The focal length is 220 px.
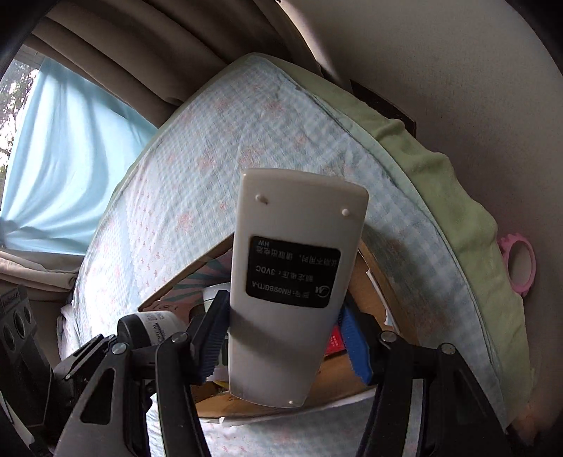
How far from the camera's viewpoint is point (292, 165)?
29.4 centimetres

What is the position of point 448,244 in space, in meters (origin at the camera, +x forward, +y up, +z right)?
(0.182, -0.005, 0.180)

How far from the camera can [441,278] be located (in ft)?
0.598

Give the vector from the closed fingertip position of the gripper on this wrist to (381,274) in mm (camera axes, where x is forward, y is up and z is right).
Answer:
(2, 14, 65)

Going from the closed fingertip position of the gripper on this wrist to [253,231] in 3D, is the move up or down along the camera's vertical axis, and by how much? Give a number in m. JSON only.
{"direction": "up", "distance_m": 0.040}

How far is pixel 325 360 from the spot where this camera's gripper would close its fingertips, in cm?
12.4

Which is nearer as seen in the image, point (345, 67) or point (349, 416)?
point (349, 416)

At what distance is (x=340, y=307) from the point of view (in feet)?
0.318

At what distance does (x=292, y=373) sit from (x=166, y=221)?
1.337 feet

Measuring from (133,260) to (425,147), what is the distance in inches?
30.64

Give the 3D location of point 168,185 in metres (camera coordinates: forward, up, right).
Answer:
(0.436, 0.127, -0.262)

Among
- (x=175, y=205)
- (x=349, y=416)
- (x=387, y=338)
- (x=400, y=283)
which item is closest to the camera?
(x=387, y=338)

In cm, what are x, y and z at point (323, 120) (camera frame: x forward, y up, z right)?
(27.9, 17.6, 6.2)

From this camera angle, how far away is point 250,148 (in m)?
0.338

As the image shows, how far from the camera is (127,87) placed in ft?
1.280

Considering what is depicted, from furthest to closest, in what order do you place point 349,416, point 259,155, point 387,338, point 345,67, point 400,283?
point 345,67, point 259,155, point 400,283, point 349,416, point 387,338

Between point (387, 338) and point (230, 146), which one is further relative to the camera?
point (230, 146)

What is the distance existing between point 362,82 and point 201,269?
23.48 inches

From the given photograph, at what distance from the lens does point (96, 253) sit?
618 millimetres

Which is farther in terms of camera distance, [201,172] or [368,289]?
[201,172]

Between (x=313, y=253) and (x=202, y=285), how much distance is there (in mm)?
213

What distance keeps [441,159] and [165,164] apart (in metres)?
0.564

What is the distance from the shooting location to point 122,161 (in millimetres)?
747

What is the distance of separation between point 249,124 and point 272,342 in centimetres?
36.8

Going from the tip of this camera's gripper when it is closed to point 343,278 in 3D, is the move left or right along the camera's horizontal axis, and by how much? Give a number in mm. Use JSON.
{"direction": "right", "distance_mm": 26}

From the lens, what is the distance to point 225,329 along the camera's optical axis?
0.329 feet

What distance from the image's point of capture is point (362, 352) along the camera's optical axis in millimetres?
70
